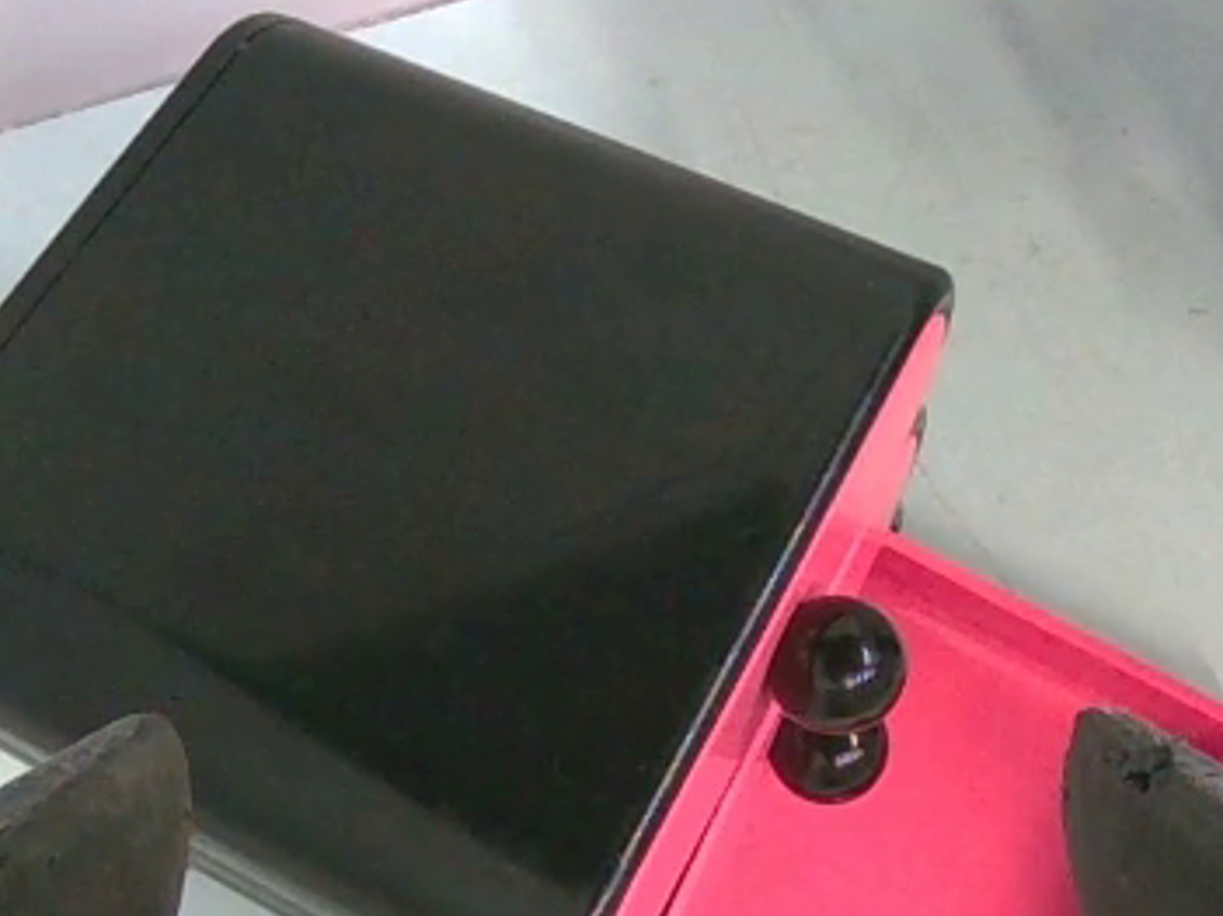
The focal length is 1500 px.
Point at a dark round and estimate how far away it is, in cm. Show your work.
Position in the image: (841, 663)
Endpoints: (816, 728), (868, 606)
Size in the image = sqrt((868 - 816)^2 + (728 - 606)^2) = 133 px
Actual size ≈ 2.9 cm
Depth = focal length * actual size / size in the image = 1500 * 2.9 / 133 = 32.7 cm
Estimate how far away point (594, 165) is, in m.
0.358
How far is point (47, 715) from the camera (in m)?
0.321
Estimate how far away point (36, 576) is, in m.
0.321
